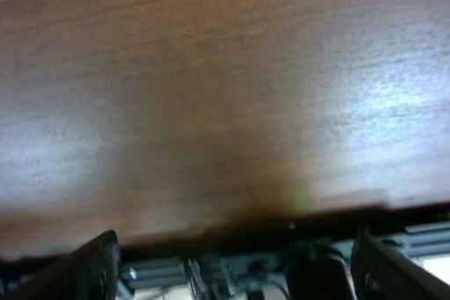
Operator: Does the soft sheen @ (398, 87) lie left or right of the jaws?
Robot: The answer is right.
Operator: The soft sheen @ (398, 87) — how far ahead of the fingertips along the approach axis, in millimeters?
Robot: 152 millimeters or so.
